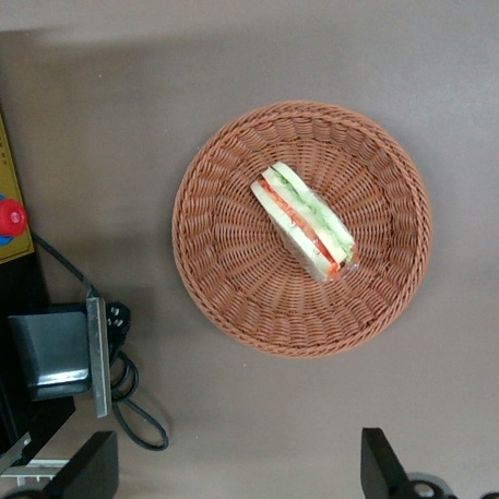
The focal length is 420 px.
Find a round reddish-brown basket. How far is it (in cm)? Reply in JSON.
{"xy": [233, 263], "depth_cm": 52.9}
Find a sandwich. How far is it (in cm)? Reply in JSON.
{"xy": [305, 222], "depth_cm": 43.3}
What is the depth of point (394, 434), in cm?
60.5
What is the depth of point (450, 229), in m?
0.531
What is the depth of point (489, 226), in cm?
53.0
